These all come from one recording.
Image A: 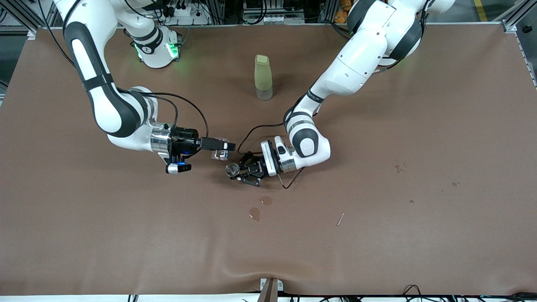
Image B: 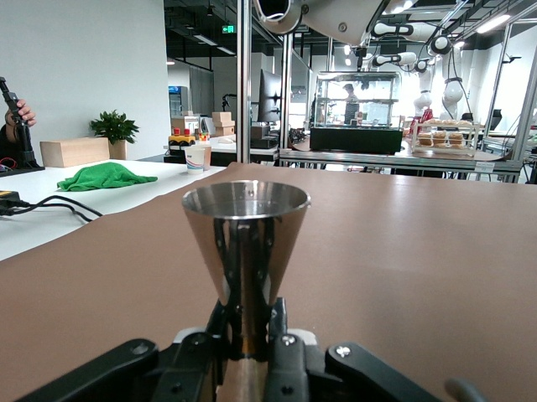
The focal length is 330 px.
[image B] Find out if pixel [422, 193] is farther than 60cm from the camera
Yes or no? yes
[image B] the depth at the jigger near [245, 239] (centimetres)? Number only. 10.7
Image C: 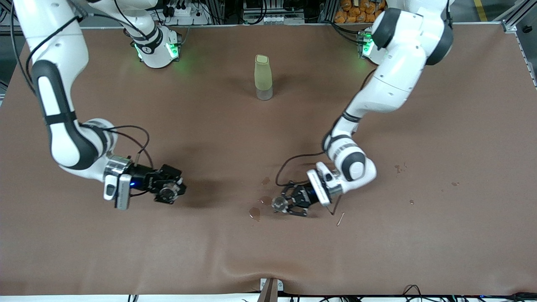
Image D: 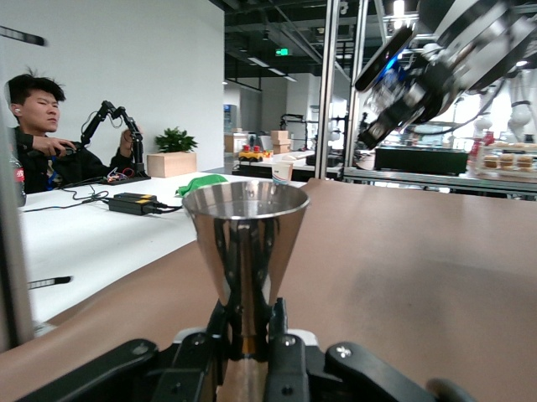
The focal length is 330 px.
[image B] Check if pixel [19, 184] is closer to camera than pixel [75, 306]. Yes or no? no
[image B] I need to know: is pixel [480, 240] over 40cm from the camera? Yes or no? yes
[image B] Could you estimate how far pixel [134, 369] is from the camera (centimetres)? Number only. 10.3
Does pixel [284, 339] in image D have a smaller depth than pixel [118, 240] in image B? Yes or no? yes
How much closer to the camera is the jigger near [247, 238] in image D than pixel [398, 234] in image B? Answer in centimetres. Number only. 45.1
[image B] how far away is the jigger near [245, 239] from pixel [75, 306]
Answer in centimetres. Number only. 31.5
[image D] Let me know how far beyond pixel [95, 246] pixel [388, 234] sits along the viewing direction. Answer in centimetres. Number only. 10.6
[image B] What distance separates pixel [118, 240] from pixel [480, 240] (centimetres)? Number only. 59.4
